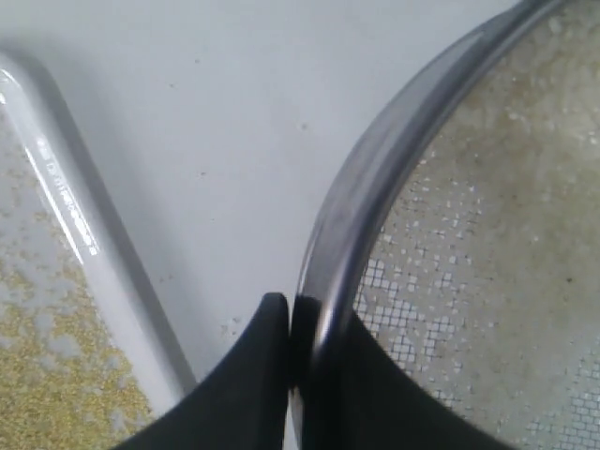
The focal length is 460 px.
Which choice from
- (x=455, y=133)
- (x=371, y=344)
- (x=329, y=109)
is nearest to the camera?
(x=371, y=344)

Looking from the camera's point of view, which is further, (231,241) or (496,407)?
(231,241)

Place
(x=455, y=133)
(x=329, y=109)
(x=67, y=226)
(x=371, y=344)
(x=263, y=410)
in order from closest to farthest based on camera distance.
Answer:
(x=263, y=410) < (x=371, y=344) < (x=455, y=133) < (x=67, y=226) < (x=329, y=109)

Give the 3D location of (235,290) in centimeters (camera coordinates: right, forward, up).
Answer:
(-3.1, 22.6, -4.2)

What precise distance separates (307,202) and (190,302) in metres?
0.075

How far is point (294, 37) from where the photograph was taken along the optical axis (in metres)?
0.235

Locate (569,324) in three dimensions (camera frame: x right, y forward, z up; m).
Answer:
(0.077, 0.132, -0.034)

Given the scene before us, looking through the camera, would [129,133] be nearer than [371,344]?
No

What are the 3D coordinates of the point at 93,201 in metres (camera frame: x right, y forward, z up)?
(-0.092, 0.208, 0.001)

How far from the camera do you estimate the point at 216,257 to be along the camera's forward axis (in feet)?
0.733

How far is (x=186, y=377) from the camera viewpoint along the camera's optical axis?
0.717ft

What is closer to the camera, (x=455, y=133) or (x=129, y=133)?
(x=455, y=133)

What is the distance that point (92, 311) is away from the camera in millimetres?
207

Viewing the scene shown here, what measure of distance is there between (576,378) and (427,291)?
5.1 centimetres

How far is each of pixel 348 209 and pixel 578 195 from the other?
81 mm

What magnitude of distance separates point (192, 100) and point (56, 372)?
135mm

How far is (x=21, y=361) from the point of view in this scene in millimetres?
197

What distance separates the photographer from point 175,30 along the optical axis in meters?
0.220

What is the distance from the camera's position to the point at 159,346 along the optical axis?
0.705 ft

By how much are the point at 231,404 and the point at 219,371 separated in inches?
0.44

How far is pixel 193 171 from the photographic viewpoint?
22.1 centimetres

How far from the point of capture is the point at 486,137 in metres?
0.122

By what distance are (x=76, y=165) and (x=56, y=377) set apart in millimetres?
93
